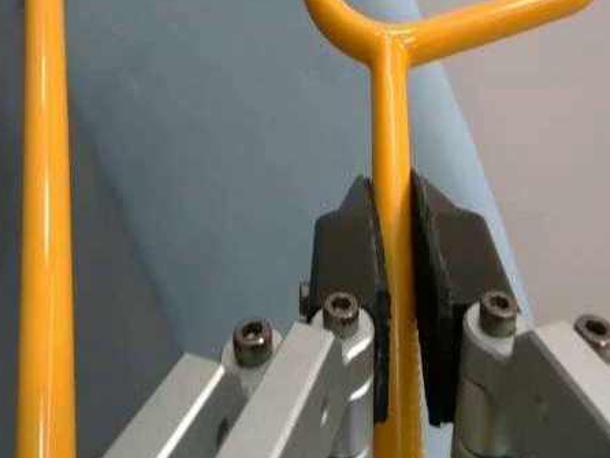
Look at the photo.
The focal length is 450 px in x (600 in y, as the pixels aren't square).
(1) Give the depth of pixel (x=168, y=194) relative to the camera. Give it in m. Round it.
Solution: Roughly 0.53 m
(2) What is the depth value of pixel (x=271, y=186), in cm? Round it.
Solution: Roughly 49 cm
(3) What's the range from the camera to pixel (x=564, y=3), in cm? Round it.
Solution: Roughly 15 cm
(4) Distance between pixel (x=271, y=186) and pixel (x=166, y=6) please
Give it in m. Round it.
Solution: Roughly 0.19 m
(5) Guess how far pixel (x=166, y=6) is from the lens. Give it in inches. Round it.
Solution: Roughly 20 in
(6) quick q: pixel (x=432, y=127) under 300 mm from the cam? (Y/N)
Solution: N
